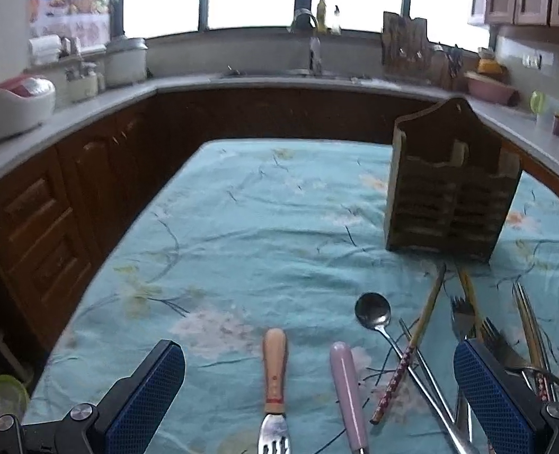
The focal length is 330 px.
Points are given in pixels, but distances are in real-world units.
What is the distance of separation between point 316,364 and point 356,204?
0.210 m

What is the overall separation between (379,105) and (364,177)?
917 mm

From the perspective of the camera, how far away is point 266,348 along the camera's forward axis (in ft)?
0.638

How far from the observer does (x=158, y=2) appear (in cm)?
152.5

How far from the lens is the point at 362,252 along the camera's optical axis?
0.282m

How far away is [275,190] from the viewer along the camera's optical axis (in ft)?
1.252

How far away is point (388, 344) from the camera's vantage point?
7.79 inches

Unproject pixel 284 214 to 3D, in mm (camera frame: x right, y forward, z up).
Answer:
(5, 336, 13)

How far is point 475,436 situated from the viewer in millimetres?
133

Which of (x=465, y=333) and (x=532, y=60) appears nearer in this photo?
(x=465, y=333)

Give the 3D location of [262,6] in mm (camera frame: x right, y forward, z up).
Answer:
(-130, 1562, 1226)

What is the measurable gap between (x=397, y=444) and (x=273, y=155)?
0.414m

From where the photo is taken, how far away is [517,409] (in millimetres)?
54

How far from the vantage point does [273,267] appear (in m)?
0.266

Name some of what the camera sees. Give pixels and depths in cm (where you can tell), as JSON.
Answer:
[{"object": "wood-handled fork", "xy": [273, 408], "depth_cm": 16.2}, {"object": "blue floral cloth", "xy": [263, 225], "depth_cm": 31.8}, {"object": "spoon", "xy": [373, 310], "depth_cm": 22.4}, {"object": "pink-handled knife", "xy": [354, 432], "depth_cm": 14.7}, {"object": "sink", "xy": [307, 73]}, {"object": "rice cooker", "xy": [16, 103]}]

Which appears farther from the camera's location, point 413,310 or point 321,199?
point 321,199

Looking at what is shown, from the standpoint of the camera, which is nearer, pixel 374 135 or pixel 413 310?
pixel 413 310

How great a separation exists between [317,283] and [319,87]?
1132 mm
